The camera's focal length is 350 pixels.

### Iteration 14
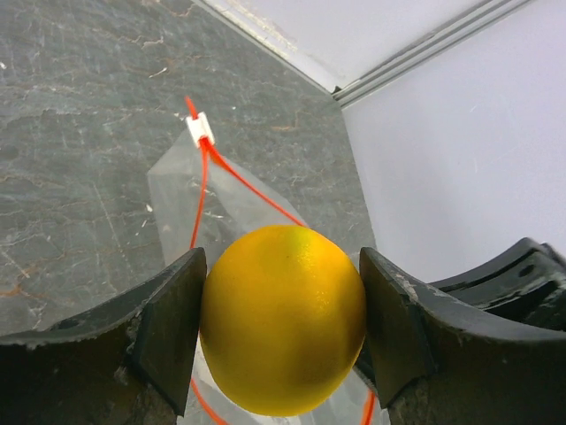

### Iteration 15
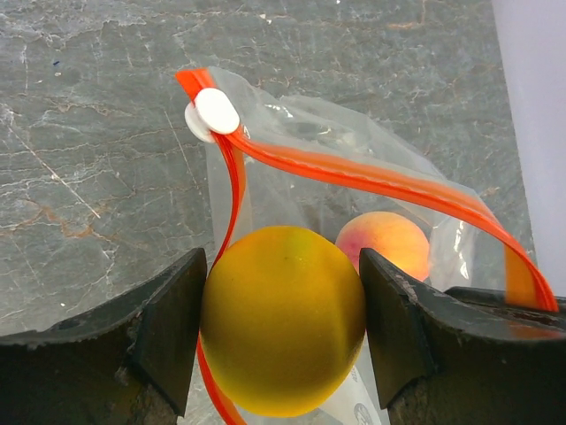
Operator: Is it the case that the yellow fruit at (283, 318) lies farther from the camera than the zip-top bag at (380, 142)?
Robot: No.
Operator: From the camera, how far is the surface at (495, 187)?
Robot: 50.5 centimeters.
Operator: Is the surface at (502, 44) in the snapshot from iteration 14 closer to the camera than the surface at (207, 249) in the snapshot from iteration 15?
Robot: No.
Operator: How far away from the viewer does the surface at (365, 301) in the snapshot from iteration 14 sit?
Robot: 13.2 centimeters.
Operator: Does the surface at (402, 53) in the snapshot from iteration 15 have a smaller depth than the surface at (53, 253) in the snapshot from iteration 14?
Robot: No.
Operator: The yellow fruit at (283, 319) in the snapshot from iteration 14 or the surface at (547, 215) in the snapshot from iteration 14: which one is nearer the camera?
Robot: The yellow fruit at (283, 319) in the snapshot from iteration 14.
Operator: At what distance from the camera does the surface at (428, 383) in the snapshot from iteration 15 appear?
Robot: 7.7 centimeters.
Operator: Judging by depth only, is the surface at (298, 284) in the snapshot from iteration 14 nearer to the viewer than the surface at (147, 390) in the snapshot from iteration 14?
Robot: No.
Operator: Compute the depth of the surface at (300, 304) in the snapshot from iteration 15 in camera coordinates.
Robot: 11.3 centimeters.
